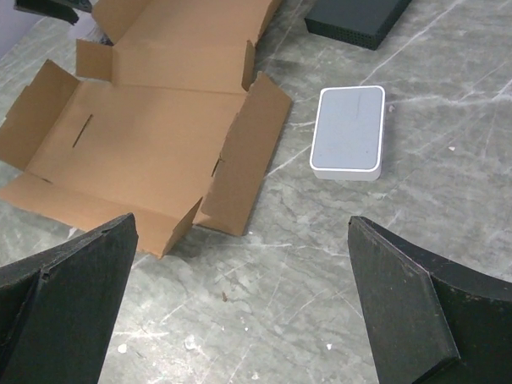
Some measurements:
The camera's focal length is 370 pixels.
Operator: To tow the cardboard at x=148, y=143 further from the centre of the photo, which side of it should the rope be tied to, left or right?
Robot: left
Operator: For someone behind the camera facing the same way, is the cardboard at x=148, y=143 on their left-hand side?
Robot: yes
